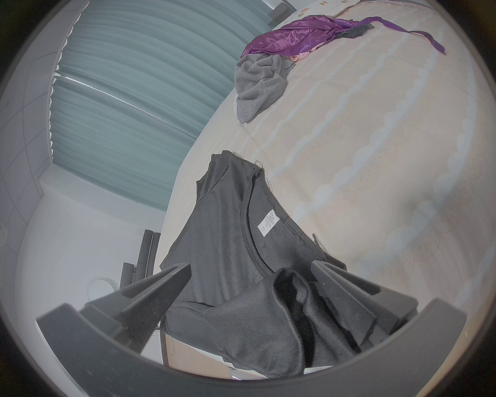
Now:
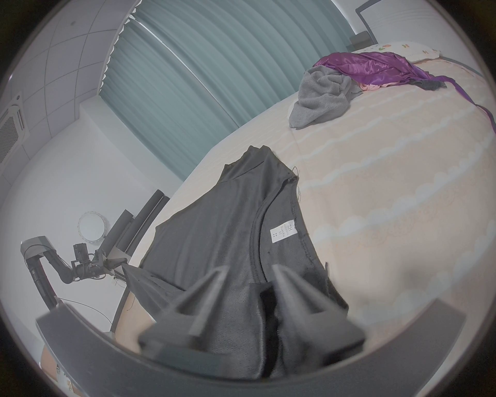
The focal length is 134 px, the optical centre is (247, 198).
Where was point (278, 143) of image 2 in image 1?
[235, 143]
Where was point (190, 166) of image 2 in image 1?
[165, 194]
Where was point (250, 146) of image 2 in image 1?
[212, 155]
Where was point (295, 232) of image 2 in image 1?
[278, 219]
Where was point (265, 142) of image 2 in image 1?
[224, 146]
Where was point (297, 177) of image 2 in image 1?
[262, 169]
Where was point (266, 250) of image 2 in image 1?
[261, 245]
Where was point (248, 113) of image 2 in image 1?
[199, 122]
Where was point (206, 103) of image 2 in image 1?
[156, 128]
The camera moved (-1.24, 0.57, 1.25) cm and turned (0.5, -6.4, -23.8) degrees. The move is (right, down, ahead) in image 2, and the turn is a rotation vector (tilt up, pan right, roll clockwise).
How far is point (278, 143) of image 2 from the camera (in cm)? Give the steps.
Same point in image 1: (235, 143)
Lens distortion: small
With the camera's turn undone = (235, 143) rotated by (-0.5, 6.4, 23.8) degrees = (273, 147)
Shift in x = 273 - 278 = -5 px, too small to triangulate
Depth by eye ≈ 33.4 cm
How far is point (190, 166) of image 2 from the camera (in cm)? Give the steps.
Same point in image 1: (165, 194)
Lens distortion: too large to triangulate
Depth by eye ≈ 223.5 cm
